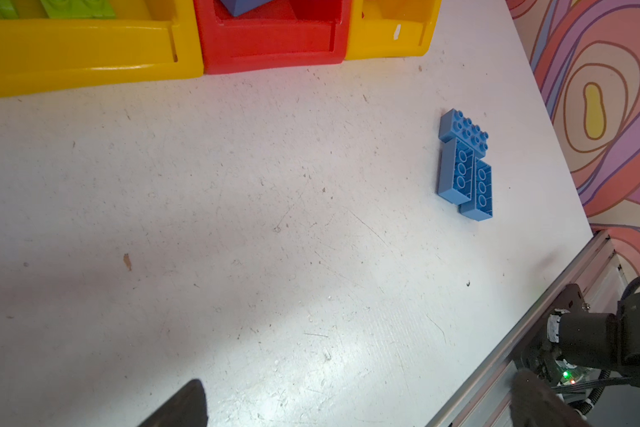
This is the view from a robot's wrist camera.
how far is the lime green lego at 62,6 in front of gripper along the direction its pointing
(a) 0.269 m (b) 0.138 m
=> b
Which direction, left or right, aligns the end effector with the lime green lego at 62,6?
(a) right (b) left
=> b
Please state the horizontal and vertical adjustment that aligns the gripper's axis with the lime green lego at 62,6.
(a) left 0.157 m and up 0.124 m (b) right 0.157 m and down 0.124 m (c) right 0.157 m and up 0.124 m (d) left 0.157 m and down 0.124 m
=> a
